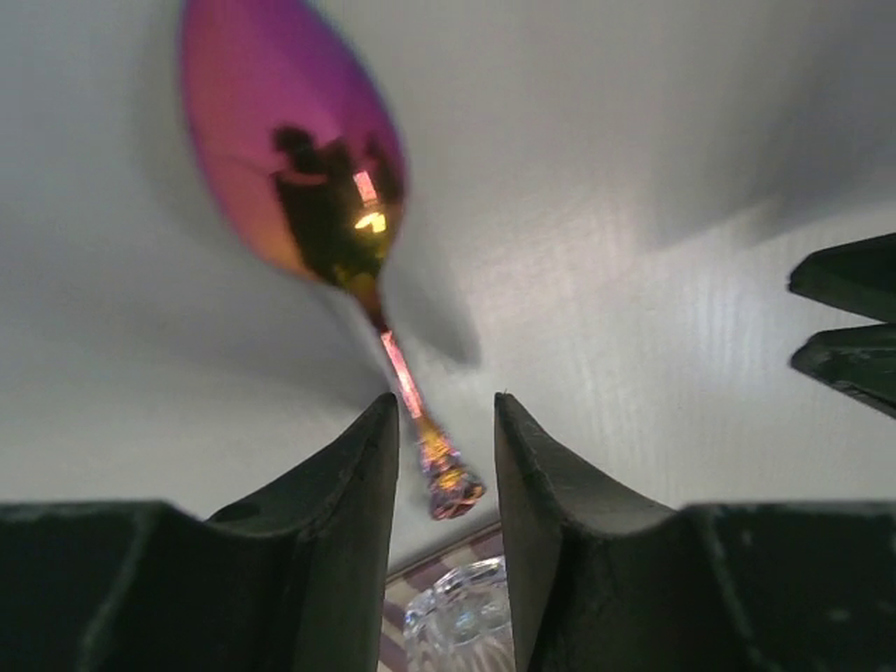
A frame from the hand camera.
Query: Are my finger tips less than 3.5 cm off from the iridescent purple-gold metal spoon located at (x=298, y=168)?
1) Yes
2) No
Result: 2
